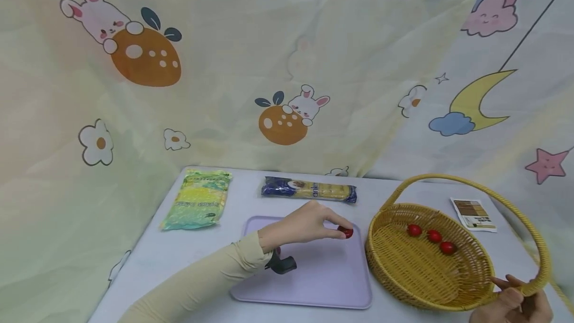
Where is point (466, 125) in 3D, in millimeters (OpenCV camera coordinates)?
(460, -103, 560)

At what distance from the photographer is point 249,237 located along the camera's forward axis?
383 millimetres

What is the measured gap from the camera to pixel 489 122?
0.549 metres

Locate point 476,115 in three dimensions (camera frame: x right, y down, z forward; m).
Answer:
(0.467, -0.126, 0.538)

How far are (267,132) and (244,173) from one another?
19.3cm

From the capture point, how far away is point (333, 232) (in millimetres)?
419

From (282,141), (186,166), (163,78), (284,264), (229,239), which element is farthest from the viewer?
(186,166)

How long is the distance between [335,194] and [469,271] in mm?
355

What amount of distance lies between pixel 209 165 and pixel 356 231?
1.669 ft

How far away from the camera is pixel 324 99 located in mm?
502

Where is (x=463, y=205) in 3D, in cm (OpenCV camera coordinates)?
(52.7, 14.7, 65.1)

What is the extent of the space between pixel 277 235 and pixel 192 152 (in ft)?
1.550

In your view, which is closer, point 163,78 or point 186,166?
point 163,78

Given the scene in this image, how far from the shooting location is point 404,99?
1.747 ft

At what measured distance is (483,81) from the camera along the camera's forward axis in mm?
494

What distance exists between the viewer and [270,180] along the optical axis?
26.48 inches

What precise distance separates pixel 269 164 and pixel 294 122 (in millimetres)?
211

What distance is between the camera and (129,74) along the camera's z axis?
47.4 cm

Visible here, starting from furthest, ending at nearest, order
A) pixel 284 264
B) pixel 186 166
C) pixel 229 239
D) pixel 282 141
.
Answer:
pixel 186 166 → pixel 282 141 → pixel 229 239 → pixel 284 264

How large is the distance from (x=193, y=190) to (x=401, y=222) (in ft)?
1.942

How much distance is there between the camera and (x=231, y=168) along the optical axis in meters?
0.735

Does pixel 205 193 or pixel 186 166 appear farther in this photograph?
pixel 186 166
